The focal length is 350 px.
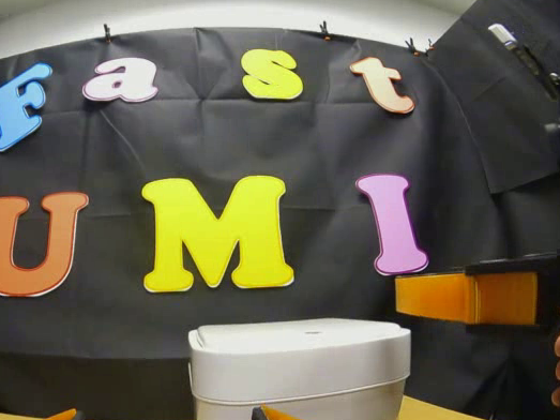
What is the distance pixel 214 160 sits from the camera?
842 mm

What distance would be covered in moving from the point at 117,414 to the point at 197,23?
1.38 metres

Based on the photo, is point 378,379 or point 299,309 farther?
point 299,309

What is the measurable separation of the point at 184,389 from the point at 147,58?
1.06 meters

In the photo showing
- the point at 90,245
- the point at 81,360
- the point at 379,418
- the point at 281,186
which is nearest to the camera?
the point at 379,418

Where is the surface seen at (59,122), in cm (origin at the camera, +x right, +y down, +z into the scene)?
(-57.5, -30.7, 77.9)

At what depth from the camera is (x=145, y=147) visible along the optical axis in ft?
2.65

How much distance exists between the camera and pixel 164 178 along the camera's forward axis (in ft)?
2.58

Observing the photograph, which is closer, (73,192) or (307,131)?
(73,192)

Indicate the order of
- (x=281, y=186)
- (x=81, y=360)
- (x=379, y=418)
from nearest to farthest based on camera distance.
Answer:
(x=379, y=418) → (x=81, y=360) → (x=281, y=186)

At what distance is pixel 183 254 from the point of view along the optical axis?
73.6 centimetres

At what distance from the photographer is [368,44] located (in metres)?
1.13

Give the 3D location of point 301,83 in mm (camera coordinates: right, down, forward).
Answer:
(91, -447, 1009)

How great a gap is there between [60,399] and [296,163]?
0.86 metres

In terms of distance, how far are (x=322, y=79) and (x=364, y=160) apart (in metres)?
0.34

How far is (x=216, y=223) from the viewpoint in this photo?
2.560 feet

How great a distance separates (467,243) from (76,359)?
1.02 m

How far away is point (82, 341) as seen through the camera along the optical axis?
0.57m

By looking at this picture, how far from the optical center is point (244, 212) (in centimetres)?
80.9

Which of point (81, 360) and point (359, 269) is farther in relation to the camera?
point (359, 269)

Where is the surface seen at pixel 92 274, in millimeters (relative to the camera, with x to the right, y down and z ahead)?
(-405, 154, 649)

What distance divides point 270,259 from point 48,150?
659 millimetres

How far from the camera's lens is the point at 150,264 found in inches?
27.64
